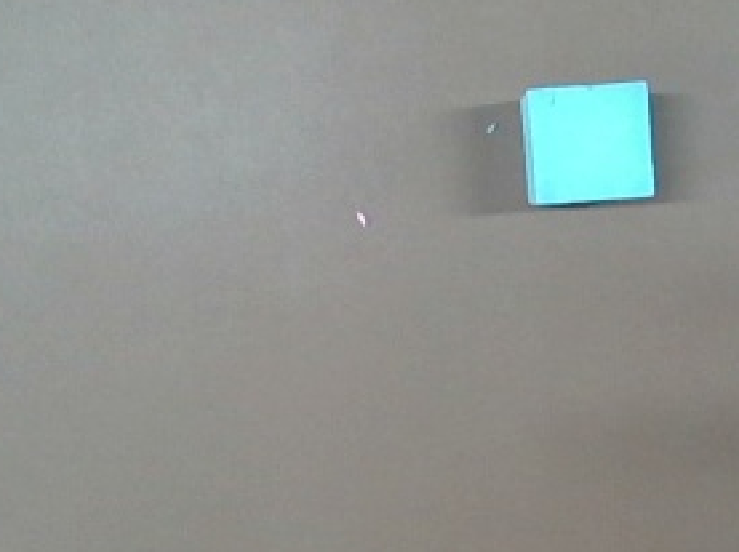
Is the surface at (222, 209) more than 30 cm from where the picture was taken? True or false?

true

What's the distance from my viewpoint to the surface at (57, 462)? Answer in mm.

Looks like 633 mm.

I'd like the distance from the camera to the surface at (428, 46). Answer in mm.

Depth: 586 mm.

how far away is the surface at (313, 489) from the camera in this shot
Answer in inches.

That's 24.3 in.

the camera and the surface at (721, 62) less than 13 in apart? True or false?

false

